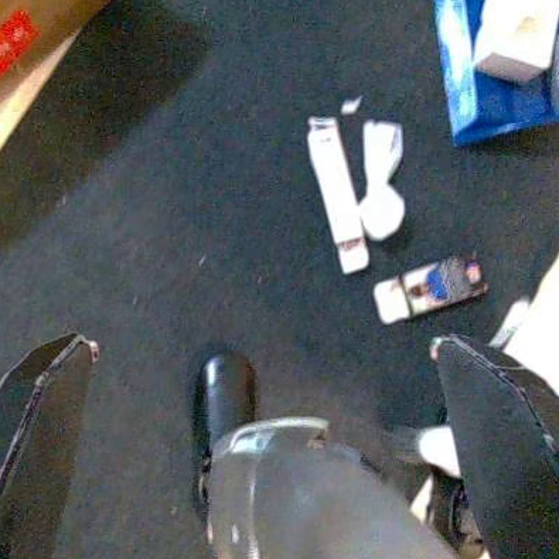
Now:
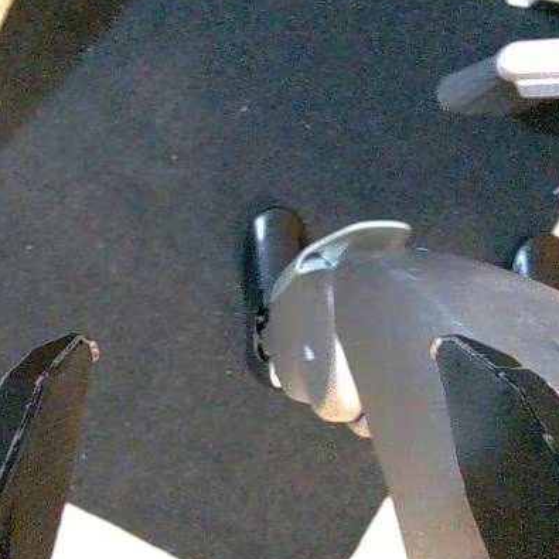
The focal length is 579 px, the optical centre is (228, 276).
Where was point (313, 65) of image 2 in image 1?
[267, 226]
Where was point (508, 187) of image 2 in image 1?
hidden
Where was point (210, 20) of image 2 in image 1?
[175, 181]
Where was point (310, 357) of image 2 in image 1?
[235, 539]
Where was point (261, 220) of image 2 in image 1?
[212, 364]
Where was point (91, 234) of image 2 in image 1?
hidden
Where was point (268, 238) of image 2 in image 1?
[217, 383]
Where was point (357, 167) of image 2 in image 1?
[304, 319]
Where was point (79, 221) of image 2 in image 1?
hidden
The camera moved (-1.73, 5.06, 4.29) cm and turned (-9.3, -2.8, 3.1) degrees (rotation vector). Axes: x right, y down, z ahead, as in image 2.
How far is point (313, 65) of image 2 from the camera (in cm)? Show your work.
Match in image 1: (267, 226)
Lens distortion: small
With the camera's turn undone = (267, 226) rotated by (9.3, 2.8, -3.1) degrees = (292, 126)
Shift in y = 126 − 65 = 61 px
Pixels from centre = 126 − 276 = -150 px
Depth = (focal length × move down − pixels from centre × move ahead) ÷ shift = (579 × 5.06 − (-150) × 4.29) ÷ 61 = (2929.74 − (-643.5)) ÷ 61 = 3573.24 ÷ 61 = 58.6 cm
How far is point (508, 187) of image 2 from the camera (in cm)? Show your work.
Match in image 1: hidden, so can't triangulate
Depth ≈ 60.9 cm
